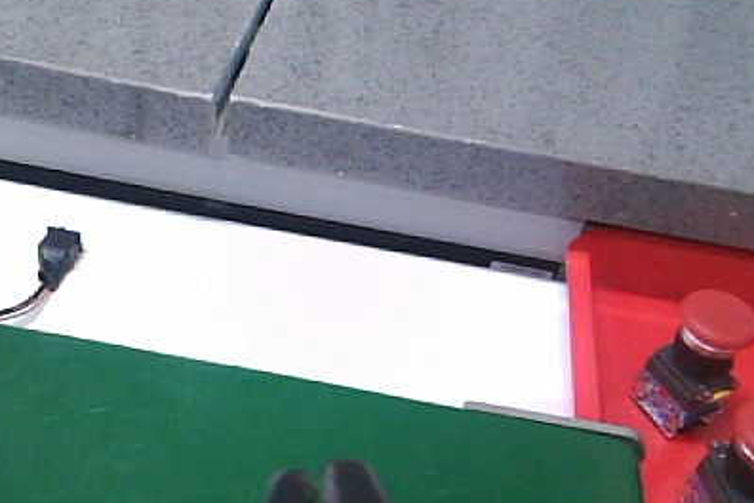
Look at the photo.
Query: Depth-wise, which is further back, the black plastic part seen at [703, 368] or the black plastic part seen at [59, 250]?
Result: black plastic part seen at [59, 250]
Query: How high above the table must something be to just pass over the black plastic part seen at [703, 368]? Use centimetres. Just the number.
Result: 5.8
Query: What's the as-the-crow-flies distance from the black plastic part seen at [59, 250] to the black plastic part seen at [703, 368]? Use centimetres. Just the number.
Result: 35.4
